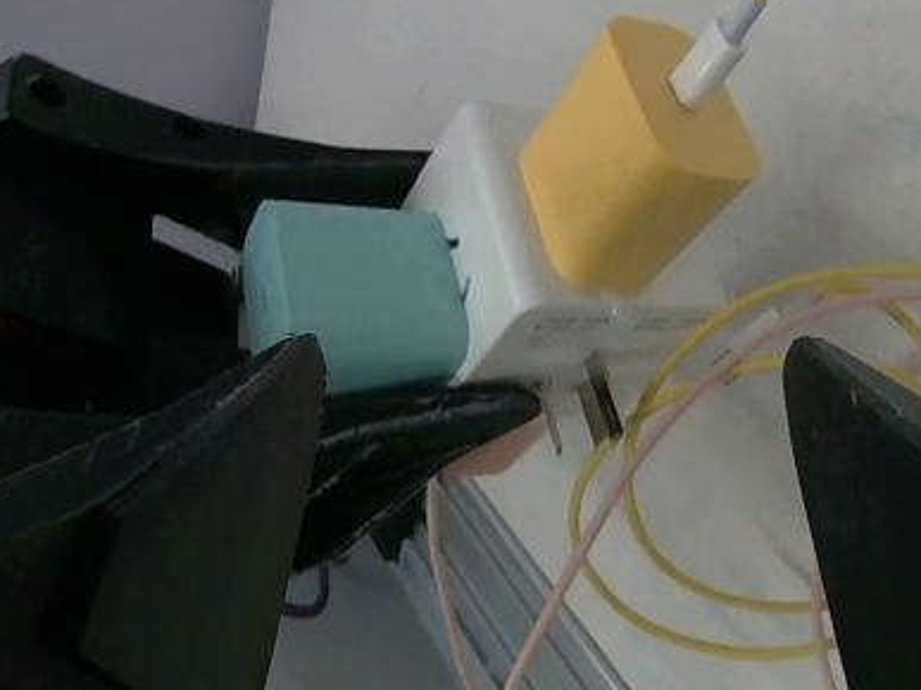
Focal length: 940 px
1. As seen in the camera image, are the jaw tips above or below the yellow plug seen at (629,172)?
In the camera image, the jaw tips are below the yellow plug seen at (629,172).
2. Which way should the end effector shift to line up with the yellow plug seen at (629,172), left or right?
Right, no doubt.
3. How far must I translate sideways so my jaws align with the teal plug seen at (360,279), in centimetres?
Should be 4.3 cm to the left.
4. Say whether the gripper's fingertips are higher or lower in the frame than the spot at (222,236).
The gripper's fingertips are lower in the frame.
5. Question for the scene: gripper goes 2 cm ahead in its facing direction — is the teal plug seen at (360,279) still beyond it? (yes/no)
yes
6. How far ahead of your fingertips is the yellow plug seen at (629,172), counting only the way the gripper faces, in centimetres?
Looks like 4.4 cm.
